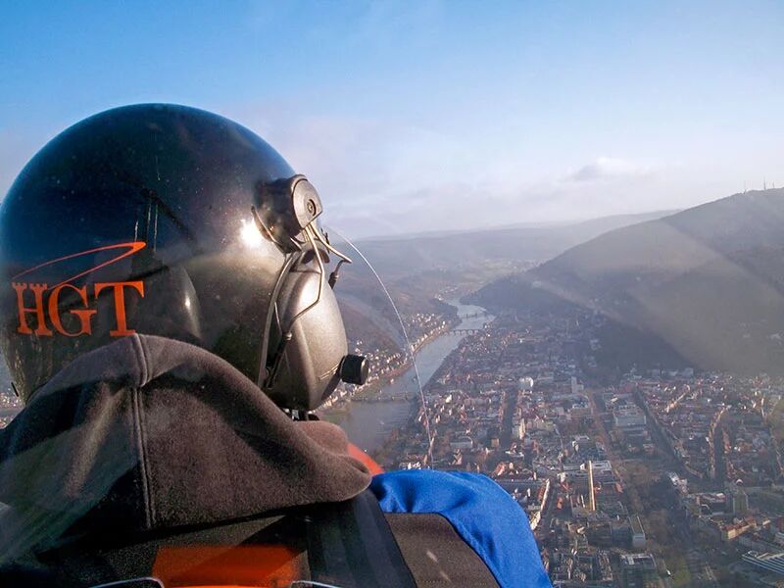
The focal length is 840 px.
**Question:** What is the distance between the camera and the headset earcup? Measure in mm.
**Answer:** ~696 millimeters.

**Question:** Which one's further back, pixel [144, 420] or pixel [80, 151]?
**Answer:** Pixel [80, 151].

**Question:** What depth does the camera see pixel [98, 249] at? Measure in mm.
**Answer:** ~619 millimeters.

